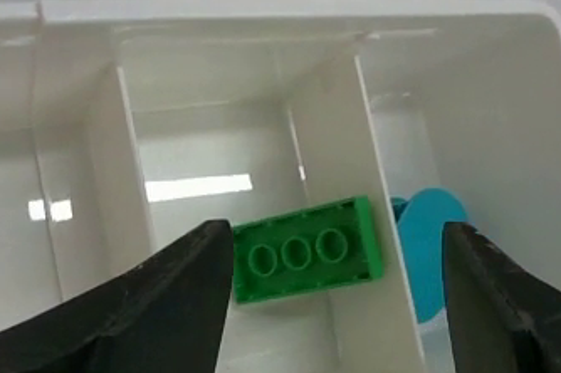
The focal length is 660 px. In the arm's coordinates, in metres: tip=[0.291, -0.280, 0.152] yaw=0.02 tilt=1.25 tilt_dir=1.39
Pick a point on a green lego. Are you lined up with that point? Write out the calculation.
Green lego: pixel (318, 247)
Spot straight below the gripper: (185, 295)
Error right in the image: about 0.038 m
Error up in the image: about 0.016 m
Image right, in the arm's axes = (cos(yaw), sin(yaw)) = (cos(0.02), sin(0.02)) = (1.000, 0.020)
Image up, in the arm's axes = (-sin(yaw), cos(yaw)) = (-0.020, 1.000)
Move = error right * image right + error up * image up = 0.038 * (1.000, 0.020) + 0.016 * (-0.020, 1.000) = (0.038, 0.017) m
Target = tip + move = (0.291, -0.280) + (0.038, 0.017) = (0.329, -0.263) m
Distance to move = sqrt(0.038^2 + 0.017^2) = 0.042 m
Lined up (within 0.02 m)? 0.042 >= 0.02, so no
